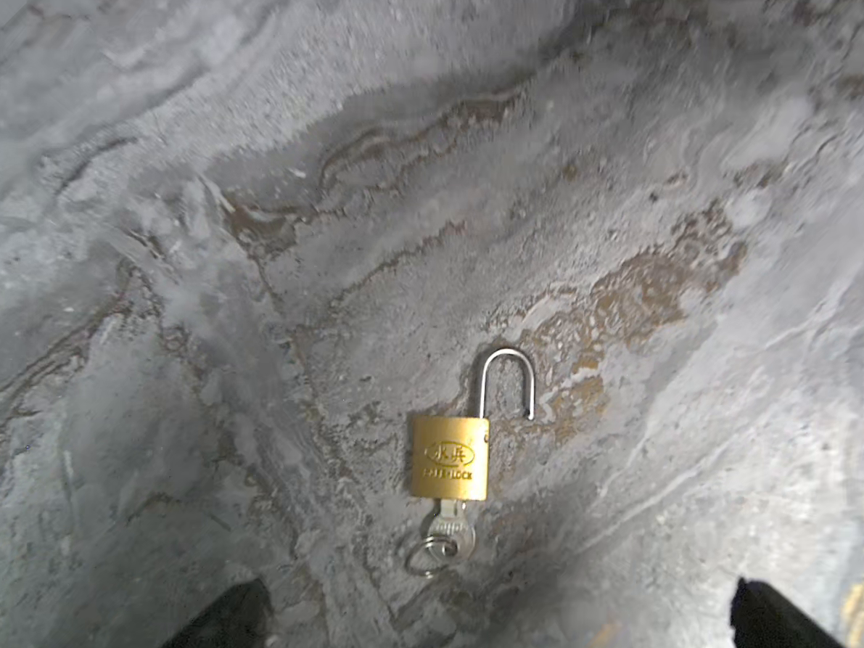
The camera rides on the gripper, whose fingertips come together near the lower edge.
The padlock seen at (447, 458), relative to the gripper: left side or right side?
left
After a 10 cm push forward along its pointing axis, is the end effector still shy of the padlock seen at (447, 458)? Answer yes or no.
no
